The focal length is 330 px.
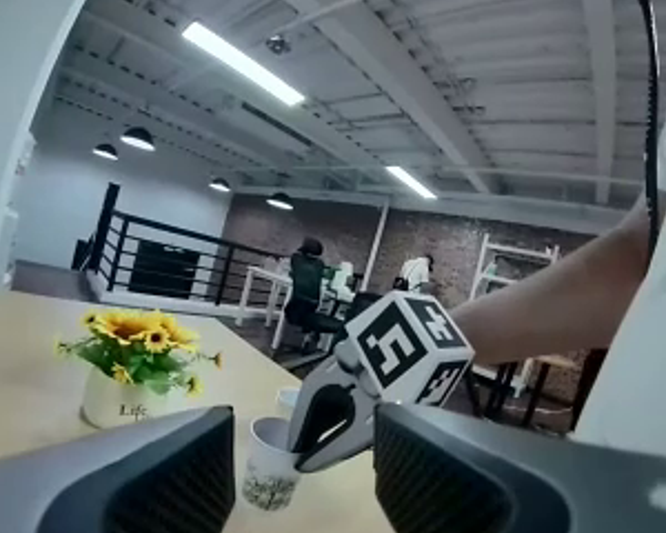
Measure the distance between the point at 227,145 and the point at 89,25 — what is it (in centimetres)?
242.5

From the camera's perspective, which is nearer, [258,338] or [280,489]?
[280,489]

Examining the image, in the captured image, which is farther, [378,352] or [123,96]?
[123,96]

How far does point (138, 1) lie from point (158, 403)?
349.3 cm

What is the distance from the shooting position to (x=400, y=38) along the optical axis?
2364mm

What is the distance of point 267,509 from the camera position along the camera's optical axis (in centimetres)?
32.3

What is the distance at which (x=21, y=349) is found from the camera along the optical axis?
17.87 inches

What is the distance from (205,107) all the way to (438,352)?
4.947m

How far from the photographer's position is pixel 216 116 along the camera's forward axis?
4.341 m

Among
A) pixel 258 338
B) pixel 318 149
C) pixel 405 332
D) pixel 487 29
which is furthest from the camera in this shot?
pixel 318 149

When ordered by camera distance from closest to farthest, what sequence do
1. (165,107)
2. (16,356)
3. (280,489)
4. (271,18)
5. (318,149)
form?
(280,489)
(16,356)
(271,18)
(165,107)
(318,149)

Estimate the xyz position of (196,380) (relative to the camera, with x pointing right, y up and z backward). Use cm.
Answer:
(-20.0, -17.5, -46.8)

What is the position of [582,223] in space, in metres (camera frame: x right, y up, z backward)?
(3.309, 0.500, -3.956)

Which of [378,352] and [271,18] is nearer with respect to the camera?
[378,352]

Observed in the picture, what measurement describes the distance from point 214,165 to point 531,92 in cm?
426.1

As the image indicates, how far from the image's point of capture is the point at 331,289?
3833mm

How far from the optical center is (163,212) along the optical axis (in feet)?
14.528

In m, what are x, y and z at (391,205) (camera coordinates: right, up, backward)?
(0.932, 0.945, -5.187)

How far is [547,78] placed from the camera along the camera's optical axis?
92.13 inches

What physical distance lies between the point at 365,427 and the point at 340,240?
493.9cm

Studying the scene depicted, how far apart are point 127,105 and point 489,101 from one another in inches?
187.33

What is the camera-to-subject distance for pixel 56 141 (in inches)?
143.02

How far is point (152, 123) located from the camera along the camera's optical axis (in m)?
4.332
